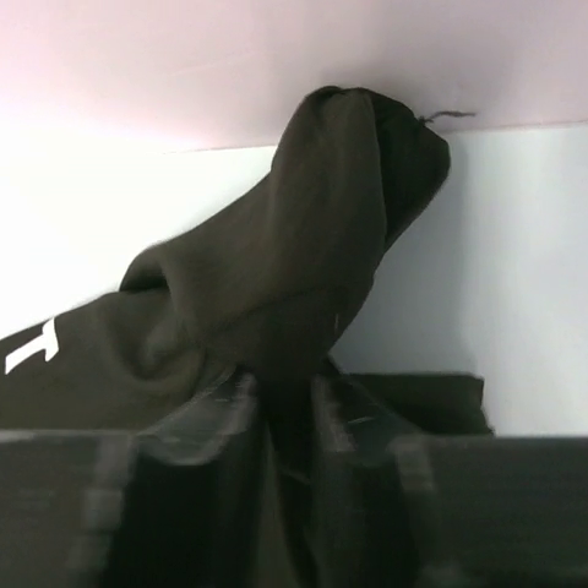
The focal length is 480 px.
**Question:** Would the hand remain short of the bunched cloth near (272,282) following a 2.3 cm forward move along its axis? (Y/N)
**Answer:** N.

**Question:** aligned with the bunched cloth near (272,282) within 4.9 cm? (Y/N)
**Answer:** Y.

